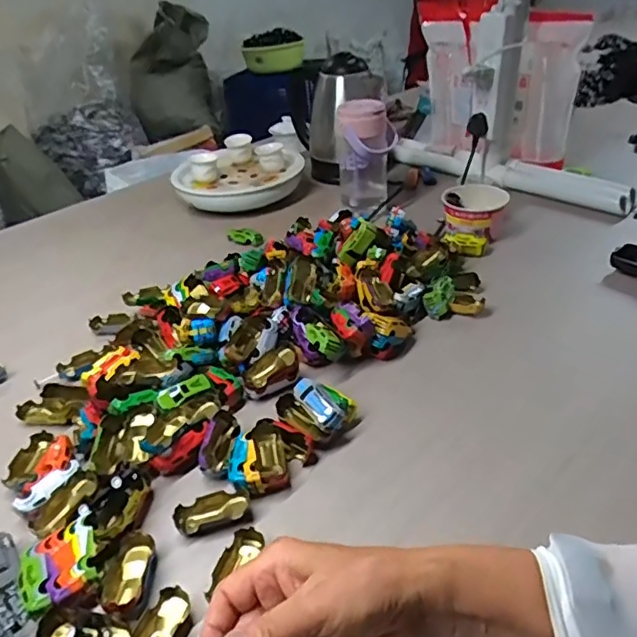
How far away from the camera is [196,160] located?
1.032m

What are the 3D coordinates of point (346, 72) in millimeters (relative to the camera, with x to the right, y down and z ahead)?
(52, -460, 1028)

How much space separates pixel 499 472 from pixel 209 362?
12.94 inches

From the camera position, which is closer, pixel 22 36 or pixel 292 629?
pixel 292 629

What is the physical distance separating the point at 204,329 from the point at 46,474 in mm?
219

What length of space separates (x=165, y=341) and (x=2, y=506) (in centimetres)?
24.2

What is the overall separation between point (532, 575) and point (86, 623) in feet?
1.014

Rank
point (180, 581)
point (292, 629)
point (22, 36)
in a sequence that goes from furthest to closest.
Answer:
point (22, 36), point (180, 581), point (292, 629)

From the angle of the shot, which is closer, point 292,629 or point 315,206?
point 292,629

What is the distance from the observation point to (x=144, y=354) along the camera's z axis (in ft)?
2.178

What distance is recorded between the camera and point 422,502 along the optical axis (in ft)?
1.663

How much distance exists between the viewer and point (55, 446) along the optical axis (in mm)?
542

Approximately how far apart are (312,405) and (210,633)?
0.245 metres

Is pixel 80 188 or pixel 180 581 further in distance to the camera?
pixel 80 188

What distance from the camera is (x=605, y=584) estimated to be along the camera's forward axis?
31.4cm

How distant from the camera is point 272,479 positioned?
0.495 m

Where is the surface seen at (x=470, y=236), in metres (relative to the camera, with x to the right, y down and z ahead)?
(0.221, -0.119, 0.800)

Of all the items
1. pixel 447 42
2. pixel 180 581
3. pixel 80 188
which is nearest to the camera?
pixel 180 581

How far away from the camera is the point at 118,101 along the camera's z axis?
2.332m

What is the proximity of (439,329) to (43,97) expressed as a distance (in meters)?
2.096

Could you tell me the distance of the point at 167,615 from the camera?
16.25 inches

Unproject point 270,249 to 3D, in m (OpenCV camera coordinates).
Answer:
(-0.066, -0.094, 0.749)

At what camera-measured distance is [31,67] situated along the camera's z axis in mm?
2070
